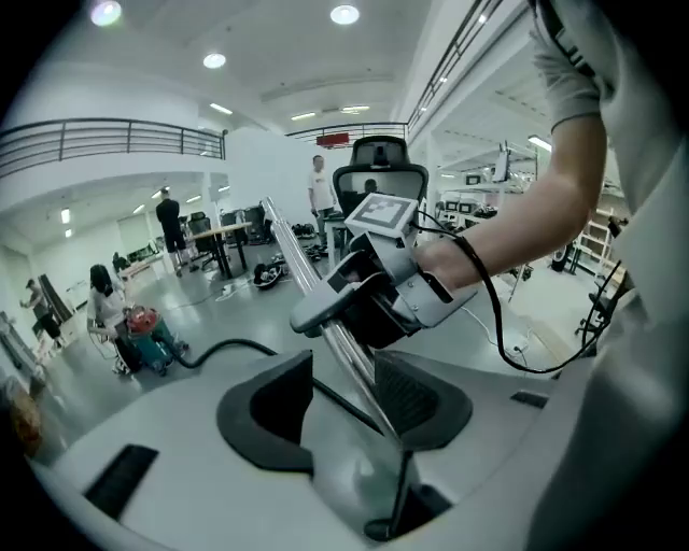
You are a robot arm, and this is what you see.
Can you see a hose? -> yes
